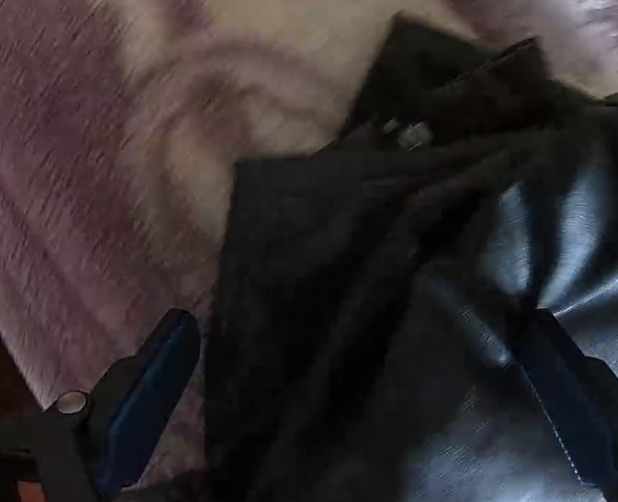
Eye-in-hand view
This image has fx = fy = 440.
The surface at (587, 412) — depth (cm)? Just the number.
7
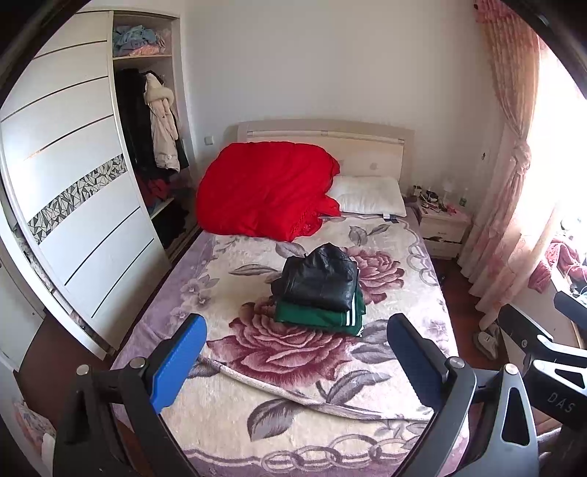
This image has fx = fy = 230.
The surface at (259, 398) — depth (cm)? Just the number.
48
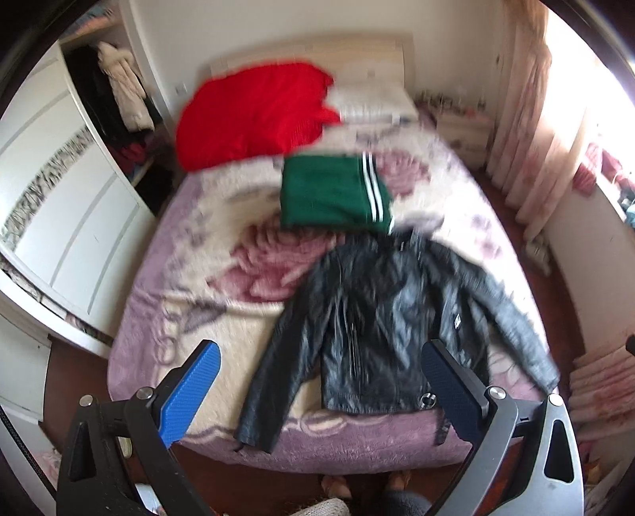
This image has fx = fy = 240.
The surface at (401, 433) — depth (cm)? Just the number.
35
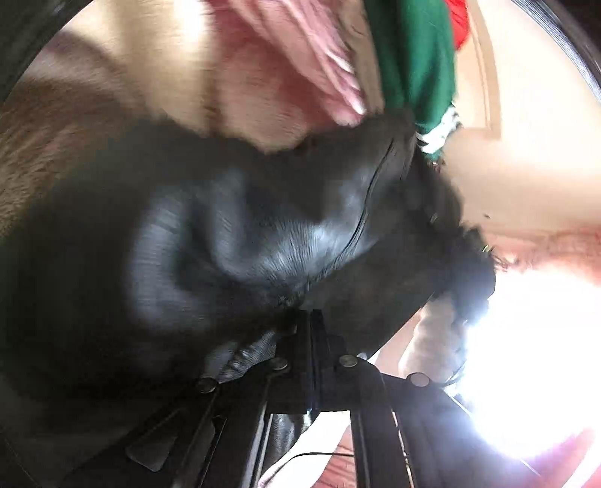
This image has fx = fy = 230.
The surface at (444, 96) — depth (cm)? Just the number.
22
